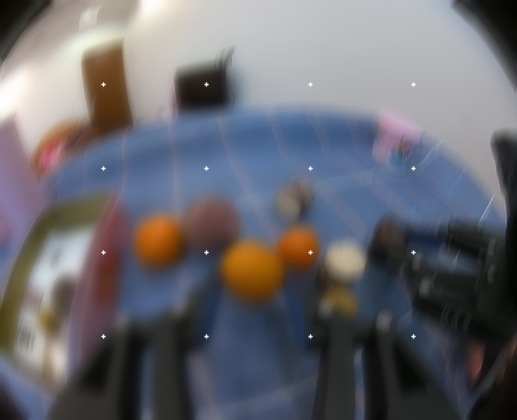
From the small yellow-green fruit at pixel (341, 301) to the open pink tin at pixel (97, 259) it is 17.9 cm.
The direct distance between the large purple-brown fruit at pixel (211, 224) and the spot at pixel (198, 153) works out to 19.0 cm.
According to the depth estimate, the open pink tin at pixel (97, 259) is 11.6 cm from the camera.
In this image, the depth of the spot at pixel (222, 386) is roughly 8.9 cm.
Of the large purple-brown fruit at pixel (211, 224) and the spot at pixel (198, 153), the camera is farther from the spot at pixel (198, 153).
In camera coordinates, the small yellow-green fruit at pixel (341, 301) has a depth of 11.1 cm.
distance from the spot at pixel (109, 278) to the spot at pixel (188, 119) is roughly 28.2 cm
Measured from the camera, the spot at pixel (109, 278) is 12.5 cm away.
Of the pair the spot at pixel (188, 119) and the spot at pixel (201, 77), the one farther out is the spot at pixel (201, 77).
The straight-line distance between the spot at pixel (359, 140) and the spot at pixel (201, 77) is 152.7 cm.
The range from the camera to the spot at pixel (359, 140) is 35.3 cm.
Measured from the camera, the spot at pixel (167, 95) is 203.8 cm away.
